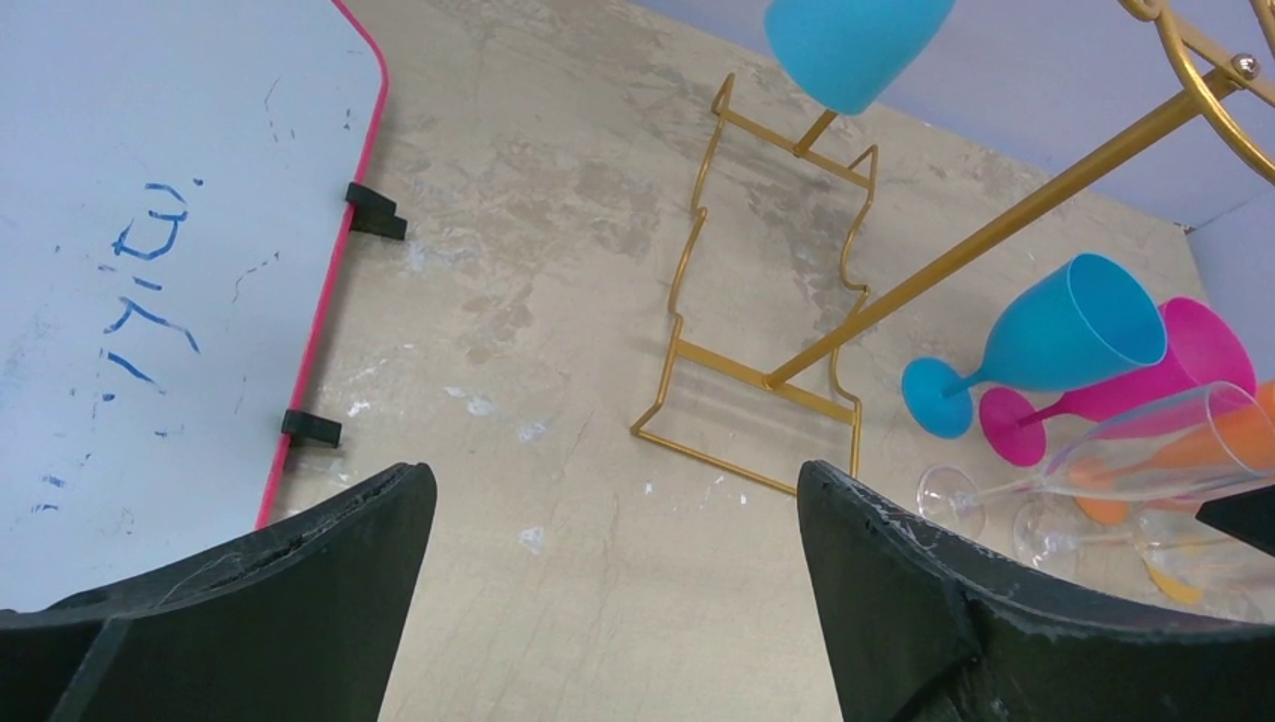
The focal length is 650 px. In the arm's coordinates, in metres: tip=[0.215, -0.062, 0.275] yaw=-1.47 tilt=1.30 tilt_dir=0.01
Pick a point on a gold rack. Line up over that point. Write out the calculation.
Gold rack: at (1233, 74)
Going straight down, the gripper lands at: (479, 601)
Offset right in the image ~ 0.183 m
Offset up in the image ~ 0.132 m
Image right, in the arm's axes = (cos(yaw), sin(yaw)) = (cos(-1.47), sin(-1.47)) = (0.101, -0.995)
Image up, in the arm's axes = (-sin(yaw), cos(yaw)) = (0.995, 0.101)
Move = offset right * image right + offset up * image up = 0.183 * (0.101, -0.995) + 0.132 * (0.995, 0.101) = (0.150, -0.169) m
Target = tip + move = (0.215, -0.062) + (0.150, -0.169) = (0.365, -0.231) m
Distance to move = sqrt(0.150**2 + (-0.169)**2) = 0.226 m
Lined up before moving (within 0.02 m)? 0.226 >= 0.02, so no
